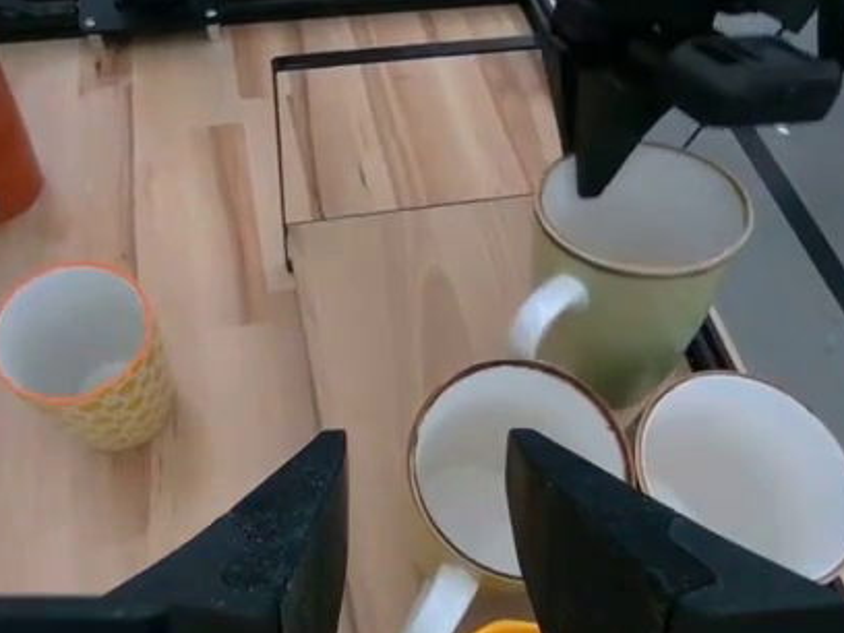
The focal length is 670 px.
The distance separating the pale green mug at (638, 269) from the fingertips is 8.6 in.
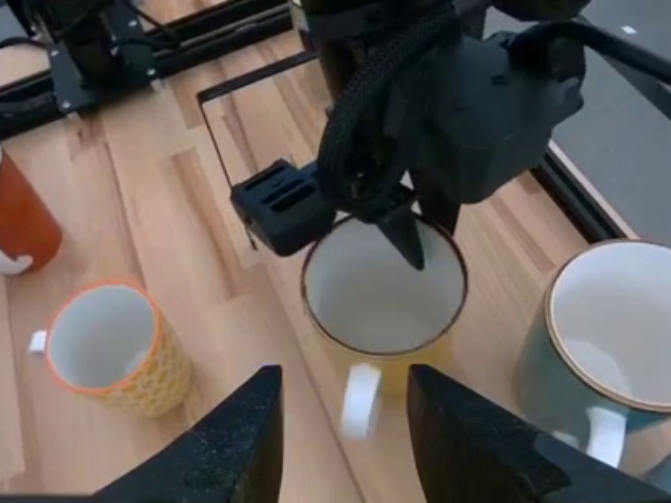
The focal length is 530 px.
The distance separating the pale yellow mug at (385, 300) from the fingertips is 7.7 in.
